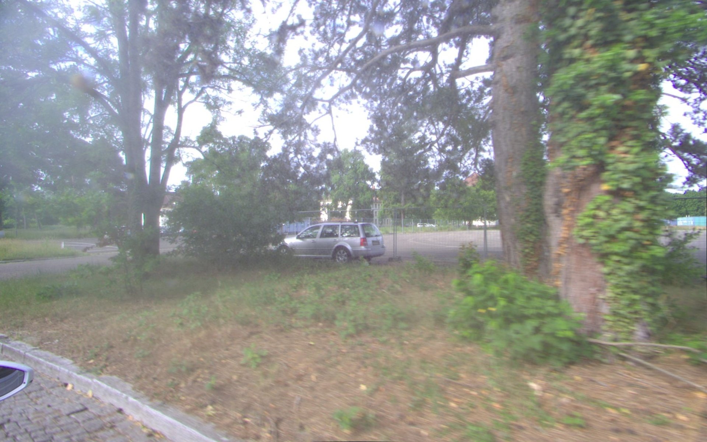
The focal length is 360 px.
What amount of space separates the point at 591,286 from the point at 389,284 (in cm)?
403

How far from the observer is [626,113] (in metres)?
2.76

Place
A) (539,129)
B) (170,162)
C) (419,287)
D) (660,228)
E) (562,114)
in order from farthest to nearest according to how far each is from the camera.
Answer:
(170,162)
(419,287)
(539,129)
(562,114)
(660,228)

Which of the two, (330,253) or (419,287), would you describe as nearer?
(419,287)

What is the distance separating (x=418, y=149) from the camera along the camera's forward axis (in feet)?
42.9

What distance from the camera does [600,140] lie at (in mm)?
2767

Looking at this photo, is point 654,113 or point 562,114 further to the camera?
point 562,114

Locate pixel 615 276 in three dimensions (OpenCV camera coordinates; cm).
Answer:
(205, 36, 284)

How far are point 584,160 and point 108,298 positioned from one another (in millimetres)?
7315

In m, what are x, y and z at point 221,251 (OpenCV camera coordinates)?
(-3.57, 0.60, 9.77)

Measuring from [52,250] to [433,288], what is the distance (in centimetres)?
1971

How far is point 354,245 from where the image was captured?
11899mm

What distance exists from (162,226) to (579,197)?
853cm

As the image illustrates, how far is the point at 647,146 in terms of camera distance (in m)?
2.79

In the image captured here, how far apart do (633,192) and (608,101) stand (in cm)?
69

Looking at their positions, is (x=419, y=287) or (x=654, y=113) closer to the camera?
(x=654, y=113)

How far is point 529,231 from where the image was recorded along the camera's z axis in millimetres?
5085

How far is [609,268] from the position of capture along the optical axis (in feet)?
9.42

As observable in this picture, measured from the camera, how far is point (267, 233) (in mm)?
9838

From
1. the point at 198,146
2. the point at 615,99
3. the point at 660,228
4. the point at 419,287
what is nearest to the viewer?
the point at 615,99

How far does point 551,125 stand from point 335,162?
7.45m

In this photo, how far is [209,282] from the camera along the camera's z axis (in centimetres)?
834

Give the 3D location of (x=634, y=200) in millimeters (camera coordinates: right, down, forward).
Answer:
(2154, -199, 2775)
